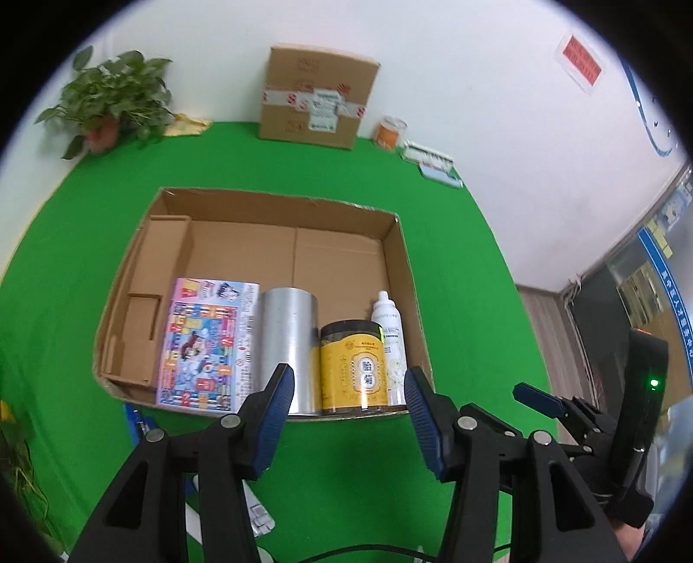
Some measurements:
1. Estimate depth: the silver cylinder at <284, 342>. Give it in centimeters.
27.5
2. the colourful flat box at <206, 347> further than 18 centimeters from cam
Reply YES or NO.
YES
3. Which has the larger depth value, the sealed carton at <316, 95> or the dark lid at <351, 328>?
sealed carton
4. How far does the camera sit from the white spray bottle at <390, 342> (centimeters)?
33.9
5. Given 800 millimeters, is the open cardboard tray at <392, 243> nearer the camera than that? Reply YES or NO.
YES
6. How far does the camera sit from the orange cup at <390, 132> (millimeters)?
674
